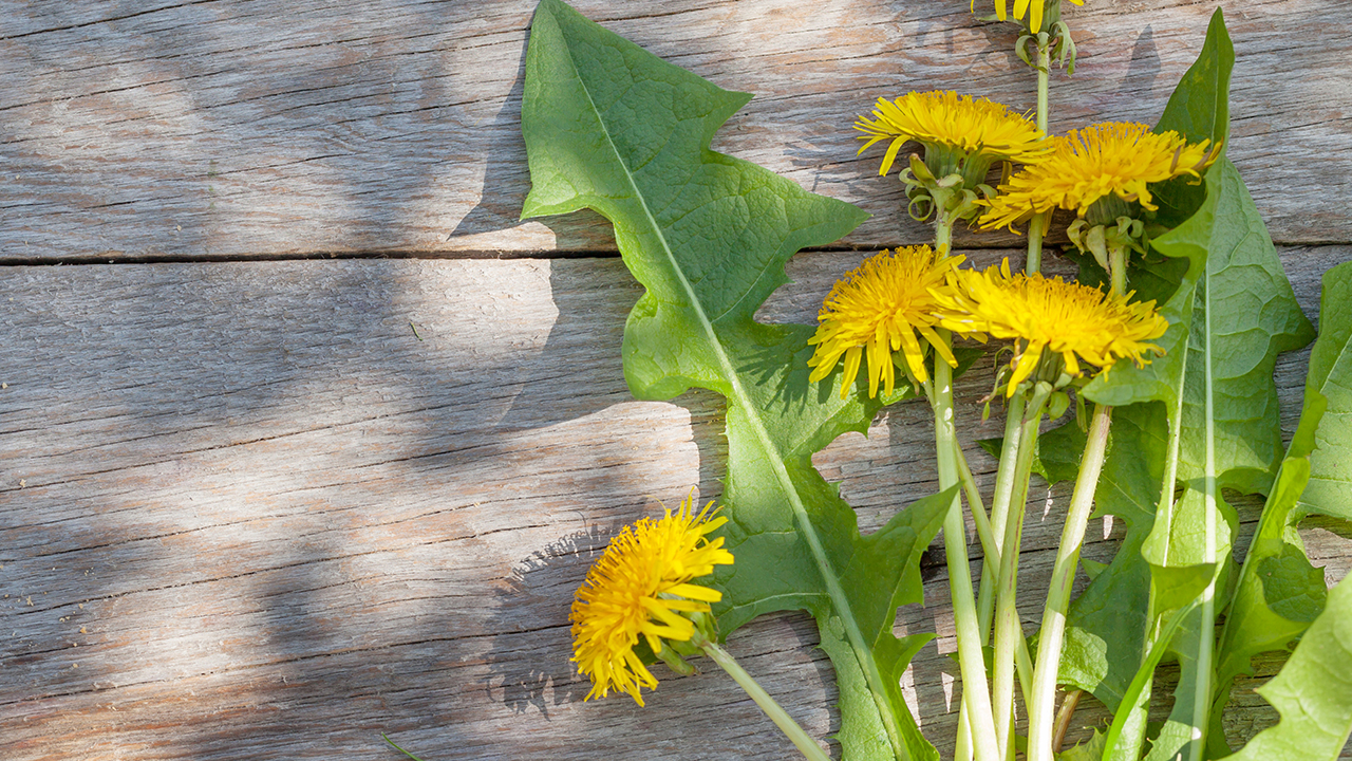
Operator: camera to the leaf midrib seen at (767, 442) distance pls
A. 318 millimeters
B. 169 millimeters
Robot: B
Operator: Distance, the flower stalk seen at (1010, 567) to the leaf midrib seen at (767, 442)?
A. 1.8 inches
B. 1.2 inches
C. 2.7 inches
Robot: A
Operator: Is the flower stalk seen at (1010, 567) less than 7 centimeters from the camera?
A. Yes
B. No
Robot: B
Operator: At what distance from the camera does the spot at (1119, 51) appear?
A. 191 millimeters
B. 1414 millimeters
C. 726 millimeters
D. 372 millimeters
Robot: A
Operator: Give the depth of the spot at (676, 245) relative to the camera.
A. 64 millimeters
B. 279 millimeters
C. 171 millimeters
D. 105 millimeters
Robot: C
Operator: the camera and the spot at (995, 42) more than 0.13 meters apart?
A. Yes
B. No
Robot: A
